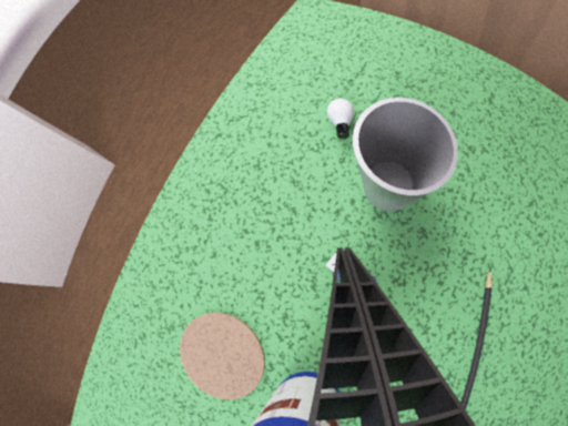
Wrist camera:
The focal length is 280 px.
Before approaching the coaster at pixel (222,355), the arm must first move 9 cm left and 14 cm down.
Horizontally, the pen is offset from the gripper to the right.
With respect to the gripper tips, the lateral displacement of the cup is 7 cm right.
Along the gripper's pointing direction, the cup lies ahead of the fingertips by 11 cm.
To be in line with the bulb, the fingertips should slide 2 cm right.
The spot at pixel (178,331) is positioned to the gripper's left.
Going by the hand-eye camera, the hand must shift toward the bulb up.
